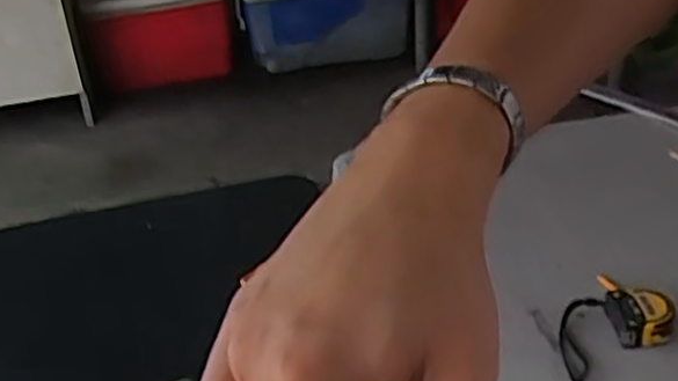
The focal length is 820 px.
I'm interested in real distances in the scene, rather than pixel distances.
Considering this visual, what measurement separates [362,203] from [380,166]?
0.054 ft

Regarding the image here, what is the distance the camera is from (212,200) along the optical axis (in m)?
1.175

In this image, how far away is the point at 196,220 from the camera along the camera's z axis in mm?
1166

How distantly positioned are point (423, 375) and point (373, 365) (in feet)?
0.057

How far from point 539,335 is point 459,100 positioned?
0.700 metres

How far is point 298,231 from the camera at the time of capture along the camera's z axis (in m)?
0.287

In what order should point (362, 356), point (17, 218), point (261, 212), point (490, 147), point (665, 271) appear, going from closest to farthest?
point (362, 356)
point (490, 147)
point (665, 271)
point (261, 212)
point (17, 218)

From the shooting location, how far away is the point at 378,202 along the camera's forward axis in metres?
0.268

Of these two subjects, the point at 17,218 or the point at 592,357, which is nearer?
the point at 592,357

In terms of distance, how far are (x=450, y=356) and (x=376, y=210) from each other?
0.170 feet

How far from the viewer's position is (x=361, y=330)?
0.798 ft

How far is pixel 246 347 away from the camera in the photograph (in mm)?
256

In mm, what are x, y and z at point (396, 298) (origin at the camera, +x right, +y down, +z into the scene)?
(18, 33, 248)

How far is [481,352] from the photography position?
0.833 feet

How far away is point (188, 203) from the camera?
1177 millimetres

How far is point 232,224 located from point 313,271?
917 mm

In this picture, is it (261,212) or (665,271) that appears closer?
(665,271)

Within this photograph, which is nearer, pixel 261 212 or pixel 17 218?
pixel 261 212

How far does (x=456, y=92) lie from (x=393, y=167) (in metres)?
0.037

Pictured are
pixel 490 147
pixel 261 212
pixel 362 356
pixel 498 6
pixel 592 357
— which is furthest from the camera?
pixel 261 212

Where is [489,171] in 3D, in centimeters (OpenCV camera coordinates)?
(5.2, -0.6, 28.3)

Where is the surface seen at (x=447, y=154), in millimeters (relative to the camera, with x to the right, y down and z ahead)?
(36, -12, 270)

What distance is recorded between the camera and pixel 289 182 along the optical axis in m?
1.210
